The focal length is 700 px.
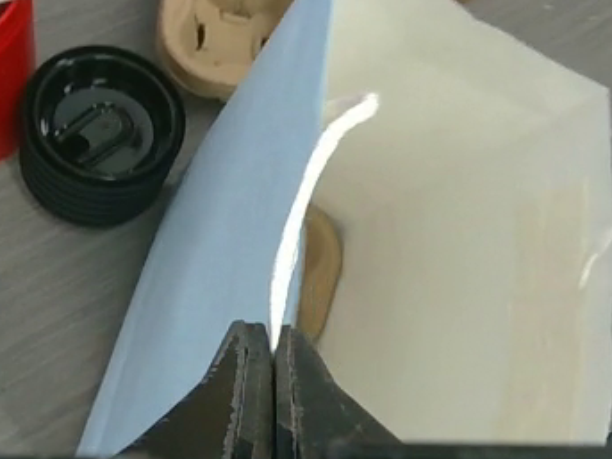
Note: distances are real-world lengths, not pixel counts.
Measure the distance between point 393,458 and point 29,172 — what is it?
404mm

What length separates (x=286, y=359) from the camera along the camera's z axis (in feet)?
0.382

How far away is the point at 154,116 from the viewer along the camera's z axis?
417mm

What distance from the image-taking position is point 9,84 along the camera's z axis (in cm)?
36.3

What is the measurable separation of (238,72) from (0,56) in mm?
154

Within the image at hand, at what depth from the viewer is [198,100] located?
494 mm

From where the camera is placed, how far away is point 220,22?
1.606 ft

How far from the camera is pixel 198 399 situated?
0.097 m

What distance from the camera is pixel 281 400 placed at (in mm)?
99

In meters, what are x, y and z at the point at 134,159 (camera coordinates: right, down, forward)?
(-0.100, -0.040, 0.407)

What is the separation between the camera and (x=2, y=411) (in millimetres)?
403

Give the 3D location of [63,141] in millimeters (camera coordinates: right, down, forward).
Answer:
(-136, -49, 390)

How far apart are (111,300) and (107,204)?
7.0 centimetres

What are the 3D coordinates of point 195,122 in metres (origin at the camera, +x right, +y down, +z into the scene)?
(-0.077, -0.074, 0.489)

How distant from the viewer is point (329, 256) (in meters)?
0.411
